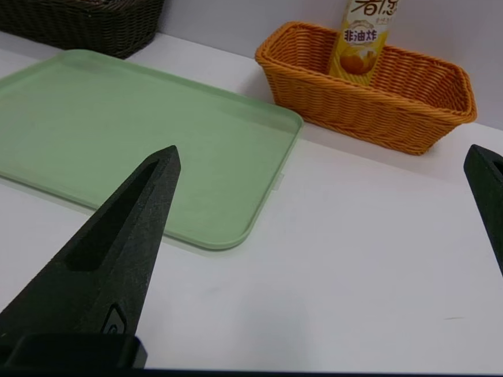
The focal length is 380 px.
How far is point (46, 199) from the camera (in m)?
0.356
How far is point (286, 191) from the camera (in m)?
0.422
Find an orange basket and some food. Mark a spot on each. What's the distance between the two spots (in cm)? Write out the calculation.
Orange basket: pixel (399, 112), depth ≈ 46.5 cm
Food: pixel (358, 55), depth ≈ 48.9 cm
Difference across the image ≈ 9.2 cm
Depth difference = 48.9 - 46.5 = 2.4 cm
Straight-line distance = √(difference across the image² + depth difference²) = √(9.2² + 2.4²) = 9.5 cm
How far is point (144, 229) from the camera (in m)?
0.091
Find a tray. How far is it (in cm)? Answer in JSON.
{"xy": [59, 127], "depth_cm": 44.0}
